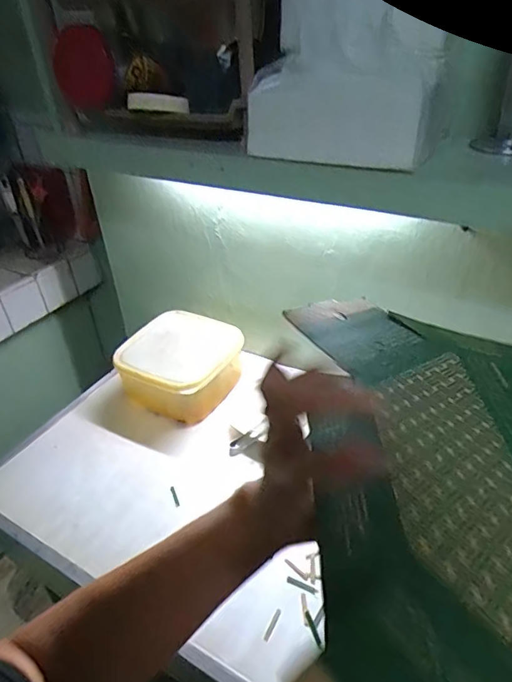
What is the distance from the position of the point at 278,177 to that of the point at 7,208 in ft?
3.11

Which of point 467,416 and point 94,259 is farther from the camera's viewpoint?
point 94,259

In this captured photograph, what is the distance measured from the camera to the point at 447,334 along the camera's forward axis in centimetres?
43.1

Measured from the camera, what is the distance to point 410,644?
0.586 feet

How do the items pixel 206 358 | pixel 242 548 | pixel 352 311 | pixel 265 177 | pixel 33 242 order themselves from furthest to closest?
1. pixel 33 242
2. pixel 206 358
3. pixel 265 177
4. pixel 352 311
5. pixel 242 548

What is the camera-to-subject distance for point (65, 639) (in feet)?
1.05

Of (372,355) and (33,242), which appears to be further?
(33,242)

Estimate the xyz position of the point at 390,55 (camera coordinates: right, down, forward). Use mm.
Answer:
(145, -308, 515)

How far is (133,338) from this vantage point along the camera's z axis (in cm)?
97.5

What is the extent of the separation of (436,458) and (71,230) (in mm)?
1414

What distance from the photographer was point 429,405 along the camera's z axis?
326mm

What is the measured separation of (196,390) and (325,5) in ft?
1.98

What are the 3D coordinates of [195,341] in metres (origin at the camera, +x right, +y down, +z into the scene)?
(-0.126, 0.002, 0.999)

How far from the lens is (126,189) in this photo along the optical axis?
0.94m

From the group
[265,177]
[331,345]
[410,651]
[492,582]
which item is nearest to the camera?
[410,651]

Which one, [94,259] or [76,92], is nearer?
[76,92]

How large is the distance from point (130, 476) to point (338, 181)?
0.57m

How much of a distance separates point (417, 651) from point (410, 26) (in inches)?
21.81

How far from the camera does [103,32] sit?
0.72 m

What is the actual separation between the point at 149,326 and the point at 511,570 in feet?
2.81

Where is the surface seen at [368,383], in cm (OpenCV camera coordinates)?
(7.6, 2.9, 32.4)

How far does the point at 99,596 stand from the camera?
12.92 inches

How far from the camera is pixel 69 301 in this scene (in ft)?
4.61
